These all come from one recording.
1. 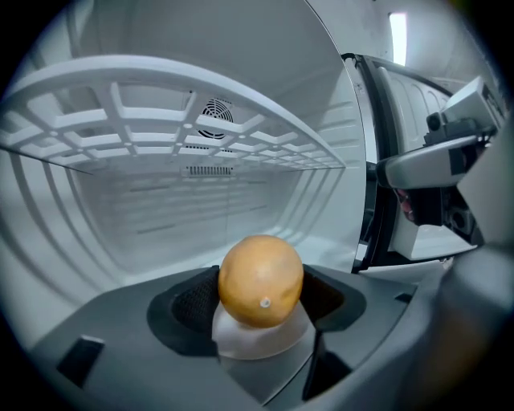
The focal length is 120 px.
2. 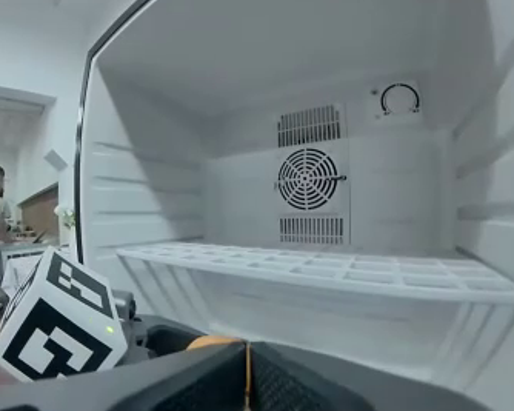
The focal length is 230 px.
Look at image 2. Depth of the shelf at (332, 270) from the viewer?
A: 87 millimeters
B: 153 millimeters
B: 153 millimeters

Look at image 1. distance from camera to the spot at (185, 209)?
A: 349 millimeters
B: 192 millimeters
B: 192 millimeters

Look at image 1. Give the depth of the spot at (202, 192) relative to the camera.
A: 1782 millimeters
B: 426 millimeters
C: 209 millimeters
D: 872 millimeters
C: 209 millimeters

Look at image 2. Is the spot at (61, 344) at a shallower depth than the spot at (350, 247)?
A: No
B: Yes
B: Yes

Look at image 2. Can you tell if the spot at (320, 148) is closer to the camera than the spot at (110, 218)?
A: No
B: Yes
A: No

